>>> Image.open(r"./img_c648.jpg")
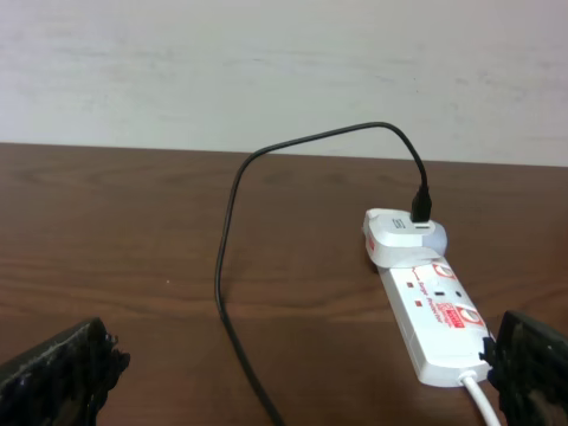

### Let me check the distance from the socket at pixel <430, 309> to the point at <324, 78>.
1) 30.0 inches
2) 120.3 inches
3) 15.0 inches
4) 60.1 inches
3

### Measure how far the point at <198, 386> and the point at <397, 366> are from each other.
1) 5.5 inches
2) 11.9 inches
1

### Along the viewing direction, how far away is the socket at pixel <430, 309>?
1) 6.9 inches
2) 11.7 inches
2

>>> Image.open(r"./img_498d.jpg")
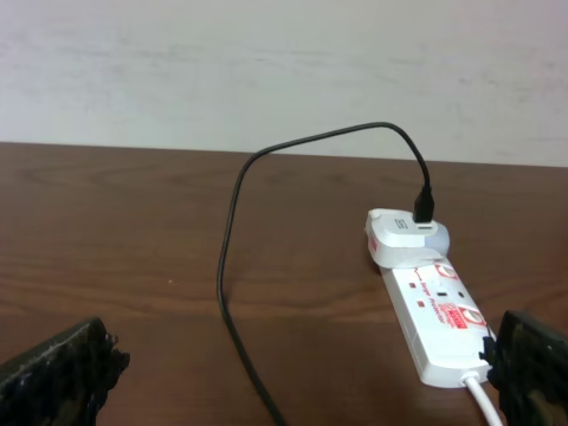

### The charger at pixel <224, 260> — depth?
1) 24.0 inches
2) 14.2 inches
2

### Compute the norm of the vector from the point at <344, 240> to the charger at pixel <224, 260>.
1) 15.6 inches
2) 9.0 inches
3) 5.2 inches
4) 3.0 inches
3

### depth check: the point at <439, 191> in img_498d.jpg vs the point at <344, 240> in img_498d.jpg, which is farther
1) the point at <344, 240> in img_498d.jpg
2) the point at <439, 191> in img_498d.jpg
2

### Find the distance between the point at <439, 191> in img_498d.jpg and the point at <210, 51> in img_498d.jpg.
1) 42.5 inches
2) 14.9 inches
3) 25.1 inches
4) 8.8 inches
2

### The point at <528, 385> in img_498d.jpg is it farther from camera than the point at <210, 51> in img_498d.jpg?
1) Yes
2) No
2

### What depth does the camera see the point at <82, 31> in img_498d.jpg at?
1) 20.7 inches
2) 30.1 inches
1

